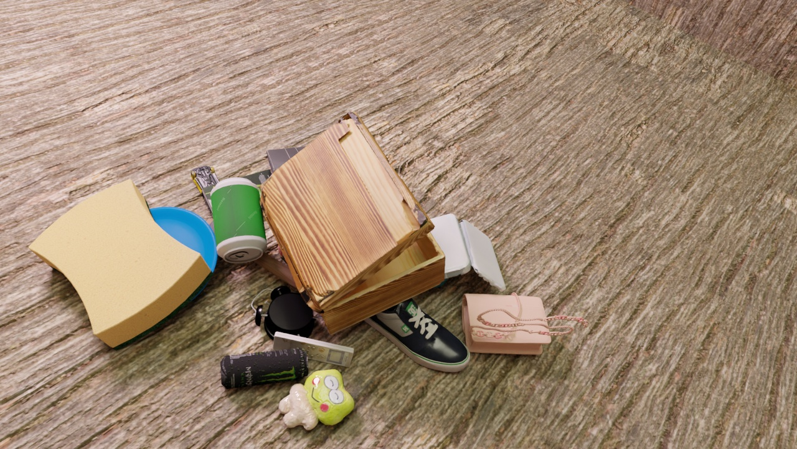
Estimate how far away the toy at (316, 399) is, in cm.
91.9
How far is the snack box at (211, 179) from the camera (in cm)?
118.1
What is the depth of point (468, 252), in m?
1.131
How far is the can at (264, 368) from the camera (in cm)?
93.4
